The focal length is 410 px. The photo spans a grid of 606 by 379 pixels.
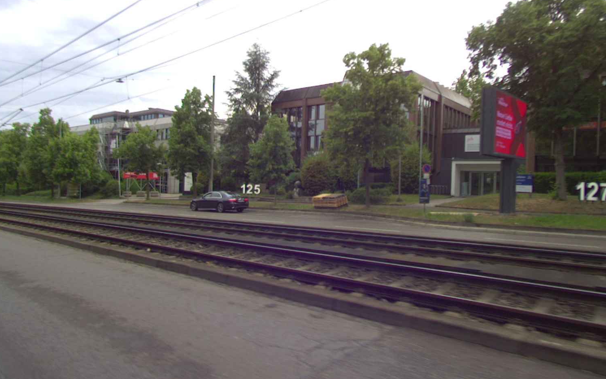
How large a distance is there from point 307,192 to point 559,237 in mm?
22615

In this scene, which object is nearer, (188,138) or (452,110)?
(188,138)

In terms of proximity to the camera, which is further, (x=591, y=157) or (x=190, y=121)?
(x=190, y=121)

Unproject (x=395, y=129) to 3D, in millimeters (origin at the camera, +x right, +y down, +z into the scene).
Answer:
(5275, -3296, 23074)

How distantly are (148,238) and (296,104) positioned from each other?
3411 centimetres

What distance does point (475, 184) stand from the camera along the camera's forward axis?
1574 inches

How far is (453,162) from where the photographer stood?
36267 mm

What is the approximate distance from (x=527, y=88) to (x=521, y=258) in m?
15.1

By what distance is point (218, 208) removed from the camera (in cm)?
2849

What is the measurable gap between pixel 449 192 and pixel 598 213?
19988 mm

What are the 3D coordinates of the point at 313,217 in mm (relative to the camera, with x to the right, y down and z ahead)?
(684, 1710, 25807)

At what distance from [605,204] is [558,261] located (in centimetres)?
1506

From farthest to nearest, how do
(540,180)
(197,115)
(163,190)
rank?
(163,190)
(197,115)
(540,180)

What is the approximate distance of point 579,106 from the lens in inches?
772

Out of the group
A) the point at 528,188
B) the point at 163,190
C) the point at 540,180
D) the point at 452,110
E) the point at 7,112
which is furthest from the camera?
the point at 163,190

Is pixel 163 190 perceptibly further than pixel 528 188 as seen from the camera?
Yes

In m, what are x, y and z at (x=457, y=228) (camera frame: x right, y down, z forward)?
(6.47, 1.60, 17.08)

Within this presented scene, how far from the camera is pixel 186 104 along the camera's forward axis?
115ft

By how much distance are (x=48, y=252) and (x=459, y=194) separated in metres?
34.2

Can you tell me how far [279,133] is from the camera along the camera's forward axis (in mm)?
29537

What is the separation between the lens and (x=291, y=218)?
2516cm

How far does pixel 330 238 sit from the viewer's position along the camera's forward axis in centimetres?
1230

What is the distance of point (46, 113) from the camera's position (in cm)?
5373
